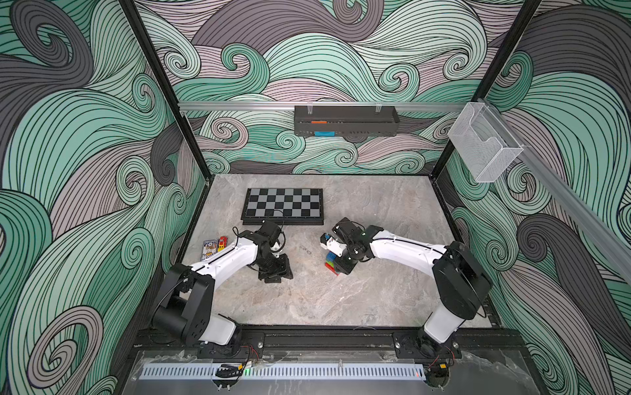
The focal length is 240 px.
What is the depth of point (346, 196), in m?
1.155
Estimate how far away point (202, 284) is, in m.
0.437
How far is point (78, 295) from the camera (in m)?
0.578
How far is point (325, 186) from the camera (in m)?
1.197
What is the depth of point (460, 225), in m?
1.068
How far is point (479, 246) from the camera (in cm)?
95.8
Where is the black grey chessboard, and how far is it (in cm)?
(292, 206), 106.1 cm
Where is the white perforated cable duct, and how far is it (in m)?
(280, 371), 0.710 m
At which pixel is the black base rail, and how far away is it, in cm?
(490, 339), 77.7 cm
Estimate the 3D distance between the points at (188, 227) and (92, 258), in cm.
47.8
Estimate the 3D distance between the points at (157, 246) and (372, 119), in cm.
94.9
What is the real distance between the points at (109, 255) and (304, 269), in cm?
60.6
